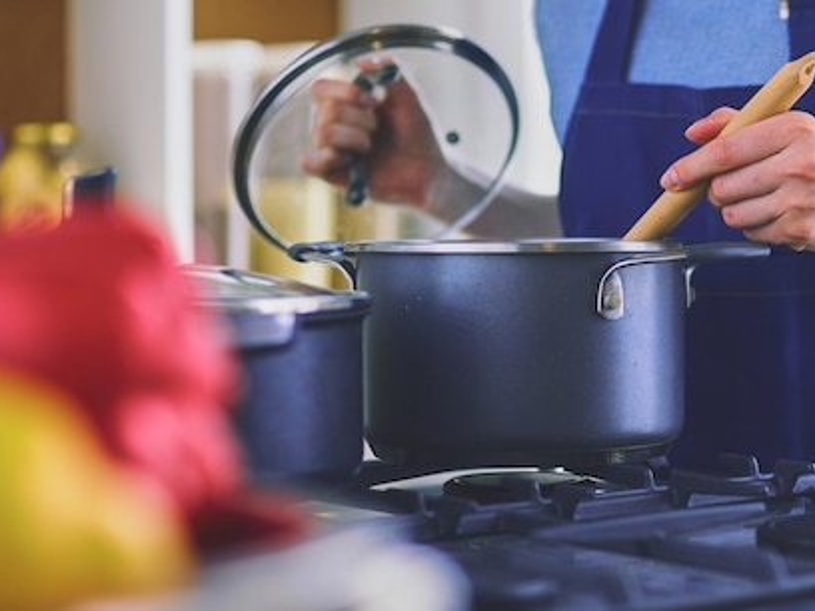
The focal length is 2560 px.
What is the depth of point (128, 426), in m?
0.998
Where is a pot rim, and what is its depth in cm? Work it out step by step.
Pixel: (516, 246)
Edges: (344, 246), (684, 246)
Apparent size = 684 - 344 = 340 px
True size: about 20.3 cm
Depth = focal length * true size / apparent size = 2560 * 20.3 / 340 = 152.8 cm
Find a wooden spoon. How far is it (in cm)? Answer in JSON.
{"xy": [746, 116], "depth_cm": 168.8}
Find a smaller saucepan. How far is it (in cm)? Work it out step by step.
Pixel: (292, 372)
Edges: (260, 274), (326, 478)
Apparent size = sqrt((326 - 260)^2 + (478 - 274)^2) = 214 px
True size: about 11.4 cm
Depth = focal length * true size / apparent size = 2560 * 11.4 / 214 = 136.4 cm
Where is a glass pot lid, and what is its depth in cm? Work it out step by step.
Pixel: (444, 98)
Edges: (234, 190), (510, 82)
Apparent size = sqrt((510 - 234)^2 + (190 - 82)^2) = 296 px
True size: about 22.1 cm
Depth = focal length * true size / apparent size = 2560 * 22.1 / 296 = 191.1 cm
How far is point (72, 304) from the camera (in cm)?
99.7
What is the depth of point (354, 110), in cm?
192.2
